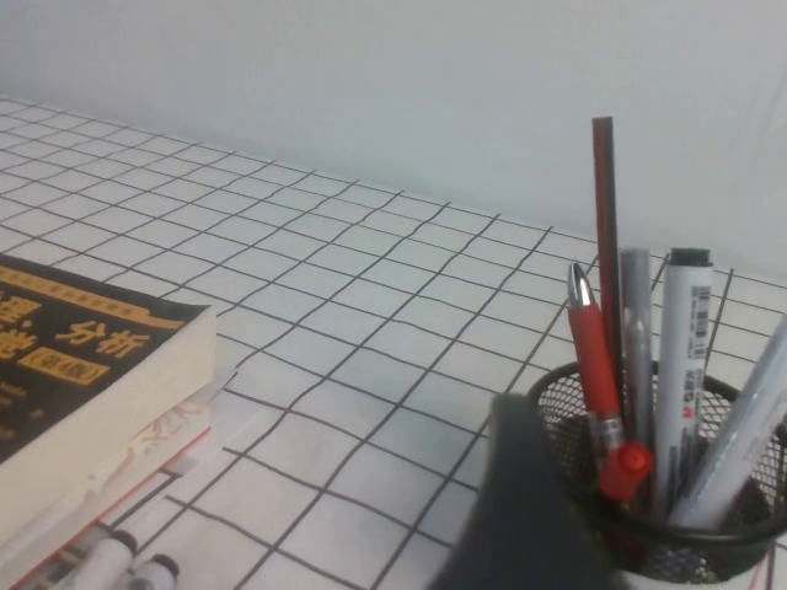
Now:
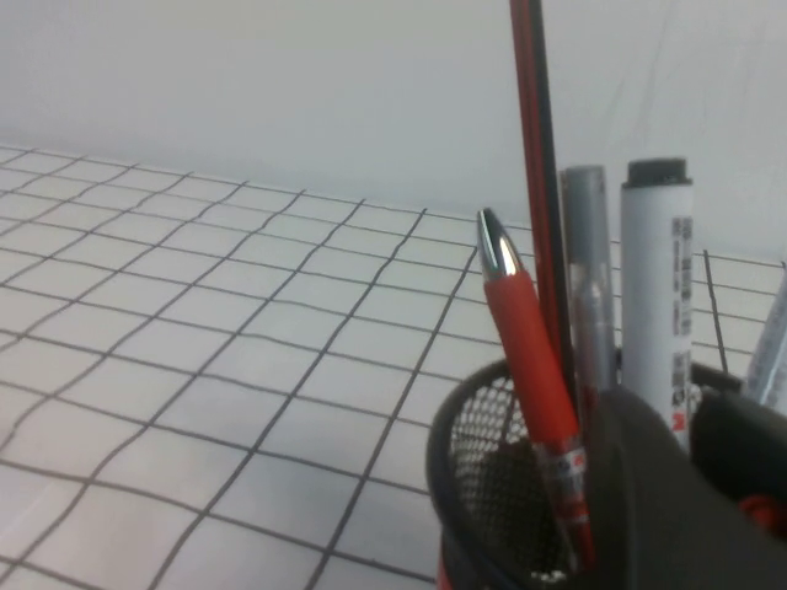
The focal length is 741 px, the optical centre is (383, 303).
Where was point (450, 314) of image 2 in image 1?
[560, 320]
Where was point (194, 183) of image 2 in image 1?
[360, 191]
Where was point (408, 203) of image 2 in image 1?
[537, 221]
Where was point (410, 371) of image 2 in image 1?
[521, 362]
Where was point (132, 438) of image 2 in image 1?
[314, 385]
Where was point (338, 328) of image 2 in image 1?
[468, 323]
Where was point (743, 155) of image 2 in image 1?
out of view
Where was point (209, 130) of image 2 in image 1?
[376, 147]
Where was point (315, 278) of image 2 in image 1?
[452, 280]
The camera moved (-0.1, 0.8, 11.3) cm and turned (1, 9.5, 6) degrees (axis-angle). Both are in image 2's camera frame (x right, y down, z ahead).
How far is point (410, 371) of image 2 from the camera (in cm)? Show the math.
In image 1: (521, 362)
Lens distortion: small
Corrected for the turn = (521, 362) rotated by (-1, -9.5, -6) degrees = (403, 366)
Shift in x = 403 − 410 = -7 px, too small to triangulate
Depth by eye ≈ 36.4 cm
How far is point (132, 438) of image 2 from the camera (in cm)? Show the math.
In image 1: (314, 385)
Lens distortion: small
Corrected for the turn = (314, 385) rotated by (-1, -9.5, -6) degrees = (197, 414)
Shift in x = 197 − 132 = 65 px
Pixels from centre = 197 − 383 = -186 px
Depth = (focal length × move right − pixels from centre × move ahead) / shift = (741 × (-0.1) − (-186) × 11.3) / 65 = (-74.1 − (-2101.8)) / 65 = 2027.7 / 65 = 31.2 cm
